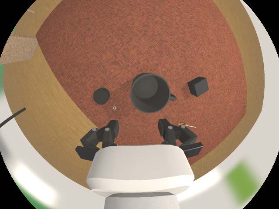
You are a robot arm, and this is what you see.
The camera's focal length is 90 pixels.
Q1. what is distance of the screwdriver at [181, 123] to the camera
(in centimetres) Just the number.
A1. 33.0

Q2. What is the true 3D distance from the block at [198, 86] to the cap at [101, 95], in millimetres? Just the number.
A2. 306

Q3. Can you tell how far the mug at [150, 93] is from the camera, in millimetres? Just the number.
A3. 287

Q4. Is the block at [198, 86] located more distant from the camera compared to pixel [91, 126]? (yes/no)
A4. No.

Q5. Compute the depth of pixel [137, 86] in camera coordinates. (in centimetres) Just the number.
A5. 27.8

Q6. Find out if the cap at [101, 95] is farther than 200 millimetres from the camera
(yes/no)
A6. Yes.

